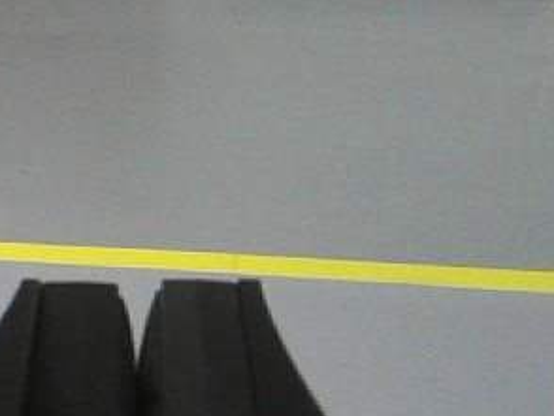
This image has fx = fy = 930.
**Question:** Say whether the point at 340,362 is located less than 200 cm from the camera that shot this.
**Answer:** Yes

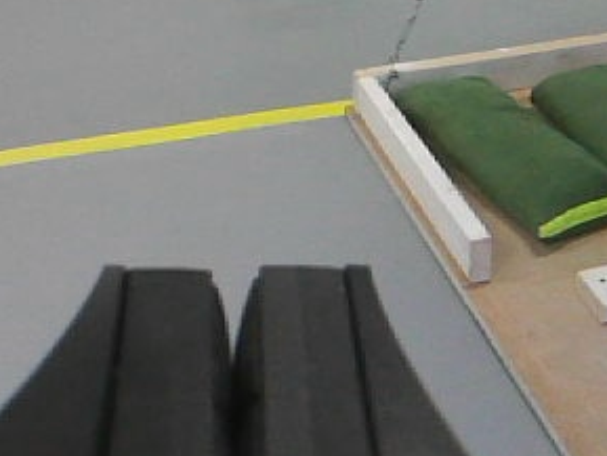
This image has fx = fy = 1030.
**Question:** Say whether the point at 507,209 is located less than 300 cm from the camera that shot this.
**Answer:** Yes

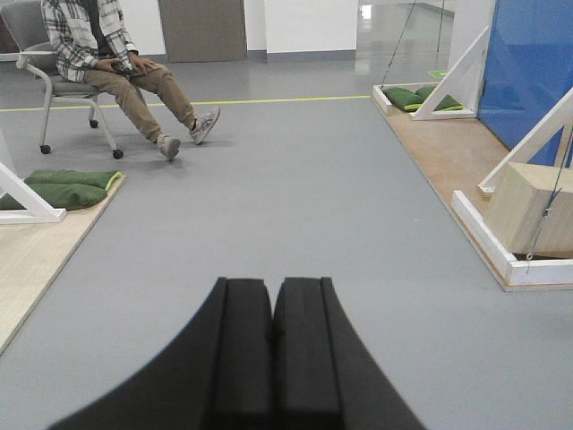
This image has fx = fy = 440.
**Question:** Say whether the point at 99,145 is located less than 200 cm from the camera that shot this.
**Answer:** No

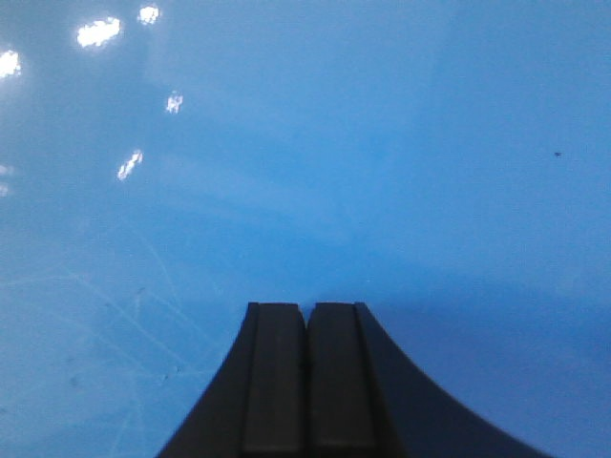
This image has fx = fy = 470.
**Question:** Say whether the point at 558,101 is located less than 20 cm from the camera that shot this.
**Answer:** Yes

